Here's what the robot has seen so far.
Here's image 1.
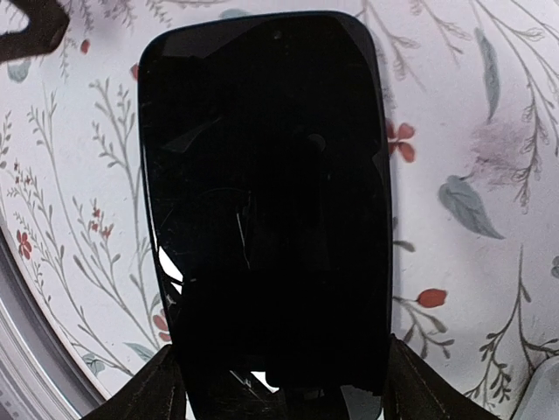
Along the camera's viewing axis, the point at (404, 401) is 7.6 centimeters out.
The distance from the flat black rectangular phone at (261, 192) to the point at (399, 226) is 4.5 centimeters.
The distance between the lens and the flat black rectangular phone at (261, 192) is 8.0 centimeters.
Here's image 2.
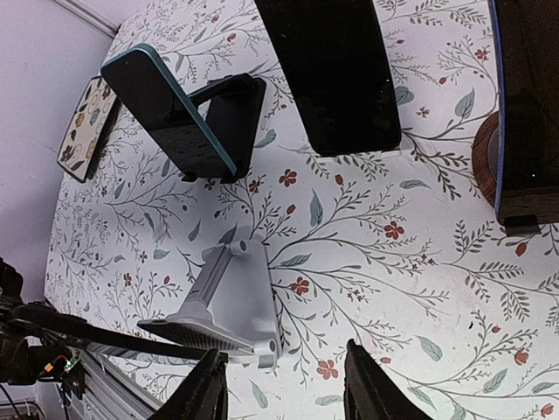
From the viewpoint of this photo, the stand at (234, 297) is 26.1 centimeters away.
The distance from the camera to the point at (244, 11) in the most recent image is 35.9 centimeters.
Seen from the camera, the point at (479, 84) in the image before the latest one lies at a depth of 8.0 centimeters.
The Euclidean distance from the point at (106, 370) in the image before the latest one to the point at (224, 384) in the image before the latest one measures 7.3 centimeters.
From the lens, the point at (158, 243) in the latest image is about 33.3 centimeters away.
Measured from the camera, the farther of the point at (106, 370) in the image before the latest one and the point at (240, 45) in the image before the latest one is the point at (106, 370) in the image before the latest one.
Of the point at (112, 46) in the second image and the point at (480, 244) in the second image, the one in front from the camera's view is the point at (480, 244) in the second image.
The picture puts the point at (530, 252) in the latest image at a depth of 16.2 centimeters.
